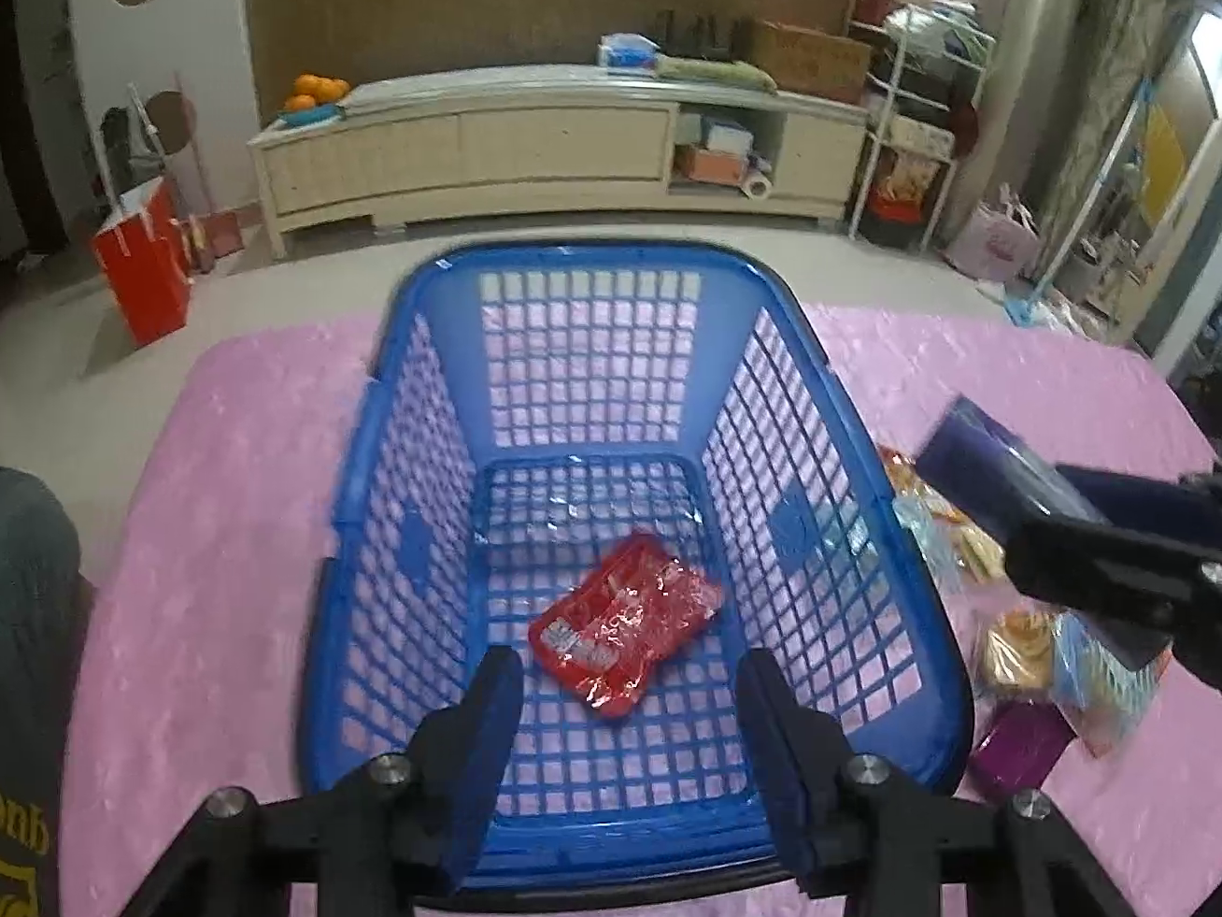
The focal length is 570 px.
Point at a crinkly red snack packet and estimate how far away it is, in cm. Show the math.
Position in the image: (621, 620)
Opposite edges: (580, 583), (666, 660)
Size in the image = sqrt((666 - 580)^2 + (660 - 583)^2) = 115 px
Physical size ≈ 5.6 cm
Distance from the camera = focal length * physical size / size in the image = 570 * 5.6 / 115 = 27.8 cm
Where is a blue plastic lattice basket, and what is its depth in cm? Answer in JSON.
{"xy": [578, 350], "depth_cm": 29.9}
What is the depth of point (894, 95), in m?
1.19
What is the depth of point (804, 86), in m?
1.25
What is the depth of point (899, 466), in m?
0.36
